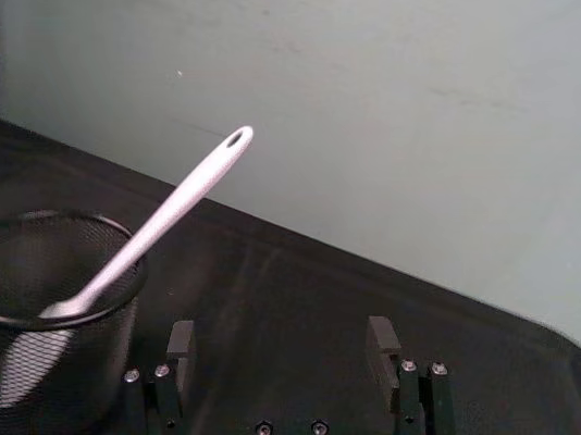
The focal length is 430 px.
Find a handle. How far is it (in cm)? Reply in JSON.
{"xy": [214, 165], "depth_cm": 21.3}
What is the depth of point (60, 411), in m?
0.208
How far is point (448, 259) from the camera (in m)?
0.769
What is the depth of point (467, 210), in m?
0.724
